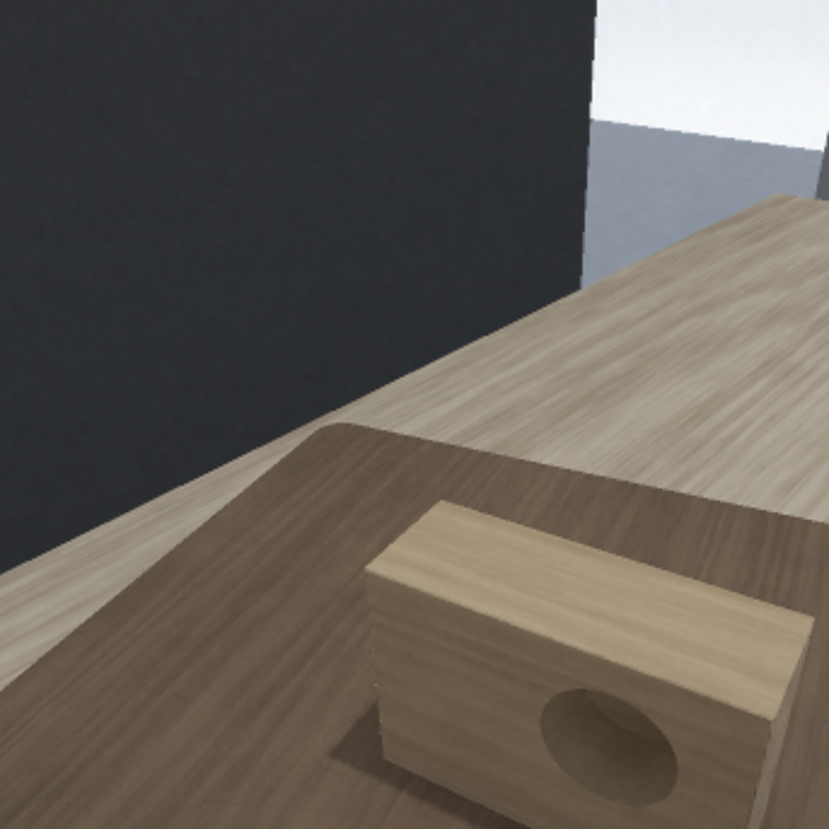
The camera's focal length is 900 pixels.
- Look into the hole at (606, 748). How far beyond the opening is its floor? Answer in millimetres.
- roughly 27 mm
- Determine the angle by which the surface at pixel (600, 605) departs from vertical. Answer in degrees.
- roughly 90°
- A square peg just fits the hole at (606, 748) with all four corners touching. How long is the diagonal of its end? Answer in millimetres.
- roughly 41 mm
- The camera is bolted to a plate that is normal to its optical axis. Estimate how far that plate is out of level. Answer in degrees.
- roughly 63°
